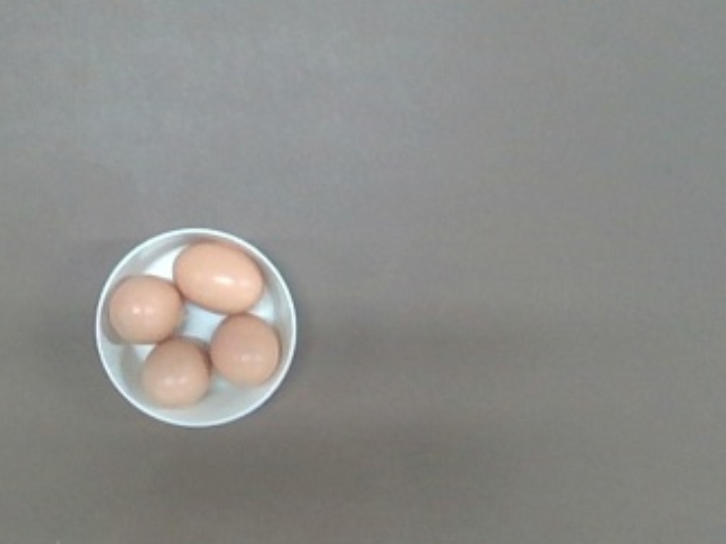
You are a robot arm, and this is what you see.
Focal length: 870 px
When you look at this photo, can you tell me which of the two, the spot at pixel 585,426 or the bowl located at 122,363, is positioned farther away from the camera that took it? The spot at pixel 585,426
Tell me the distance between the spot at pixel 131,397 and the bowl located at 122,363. Around 2.2 cm
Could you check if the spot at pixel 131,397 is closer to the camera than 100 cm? Yes
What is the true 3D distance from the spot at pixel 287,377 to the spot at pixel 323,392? Around 2.6 cm
